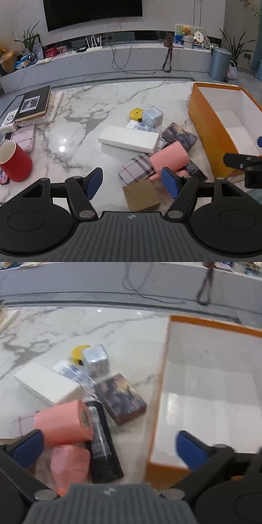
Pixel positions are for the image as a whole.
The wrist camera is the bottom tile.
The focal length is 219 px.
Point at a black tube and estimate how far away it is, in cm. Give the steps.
Pixel: (104, 443)
Edge pixels: (86, 445), (111, 437)
Span in pixels = √((111 − 86)² + (445 − 437)²) = 26 px
Actual span ≈ 3.8 cm
Depth = focal length × actual span / span in pixels = 219 × 3.8 / 26 = 32.0 cm
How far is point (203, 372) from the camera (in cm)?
43.0
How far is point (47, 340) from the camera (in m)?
0.562
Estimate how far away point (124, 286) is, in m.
1.725
